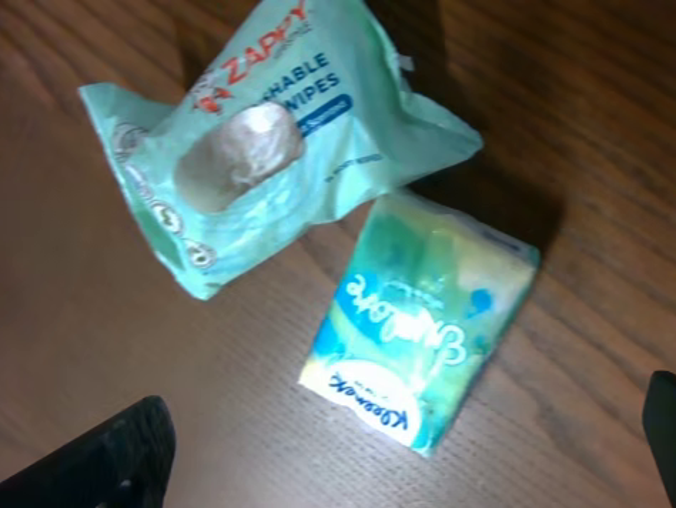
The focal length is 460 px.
Q: How broad is the packet at column 435, row 283 (m)? Number only.
A: 0.049
Q: Need to know how long the packet at column 435, row 283 is before moving on. Answer in m. Number only.
A: 0.074
Q: What's the depth of the packet at column 435, row 283 in this frame (m)? Number only.
A: 0.135
